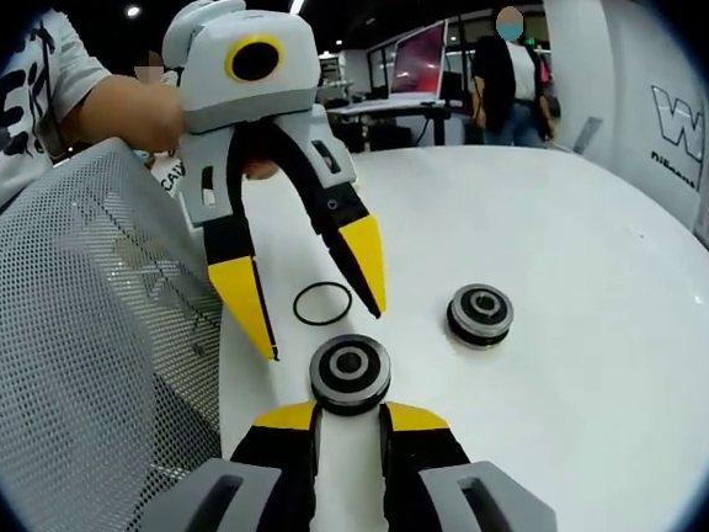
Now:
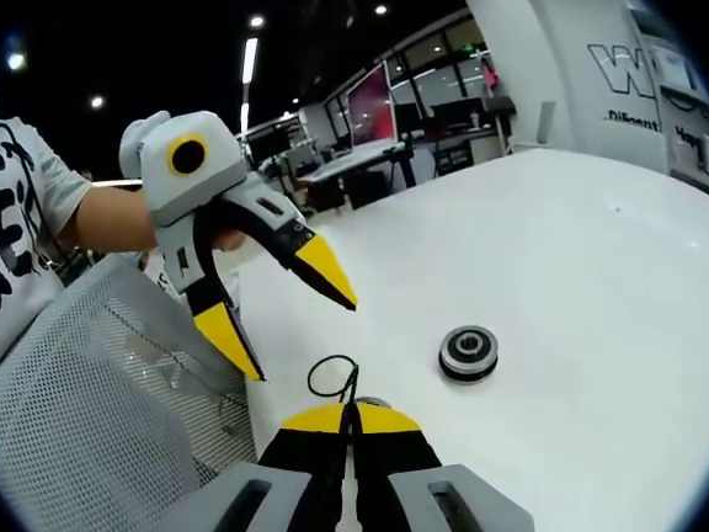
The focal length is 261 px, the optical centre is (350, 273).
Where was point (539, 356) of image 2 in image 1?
[549, 341]
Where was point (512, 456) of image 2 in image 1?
[507, 441]
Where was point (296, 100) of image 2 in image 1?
[339, 42]
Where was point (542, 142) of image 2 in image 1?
[578, 150]
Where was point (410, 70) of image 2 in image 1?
[465, 43]
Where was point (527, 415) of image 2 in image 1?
[528, 399]
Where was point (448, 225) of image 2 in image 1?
[474, 189]
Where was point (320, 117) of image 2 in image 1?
[360, 64]
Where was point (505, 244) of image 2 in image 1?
[529, 223]
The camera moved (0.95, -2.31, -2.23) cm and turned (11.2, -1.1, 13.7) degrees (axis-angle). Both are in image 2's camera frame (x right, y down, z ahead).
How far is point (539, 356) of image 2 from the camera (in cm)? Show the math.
Same point in image 1: (549, 341)
Lens distortion: too large to triangulate
Depth ≈ 14.6 cm
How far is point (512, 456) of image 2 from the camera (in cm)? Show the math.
Same point in image 1: (507, 441)
Lens distortion: too large to triangulate
Depth ≈ 9.9 cm
